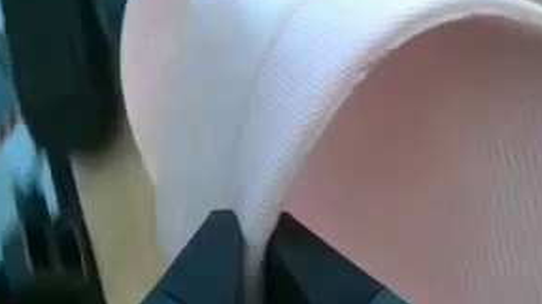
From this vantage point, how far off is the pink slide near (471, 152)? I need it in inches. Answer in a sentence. In this image, the depth of the pink slide near (471, 152) is roughly 5.8 inches.
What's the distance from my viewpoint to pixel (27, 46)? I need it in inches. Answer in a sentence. The distance from the camera to pixel (27, 46) is 17.1 inches.
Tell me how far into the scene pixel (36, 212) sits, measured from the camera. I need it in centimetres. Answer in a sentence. The camera sees pixel (36, 212) at a depth of 40.5 centimetres.
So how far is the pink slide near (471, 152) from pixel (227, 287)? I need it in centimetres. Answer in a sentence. The distance separating the pink slide near (471, 152) and pixel (227, 287) is roughly 9.1 centimetres.
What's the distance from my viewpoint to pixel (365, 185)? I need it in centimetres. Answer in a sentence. Relative to the camera, pixel (365, 185) sits at a depth of 14.9 centimetres.
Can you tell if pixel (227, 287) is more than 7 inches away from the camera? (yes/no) No
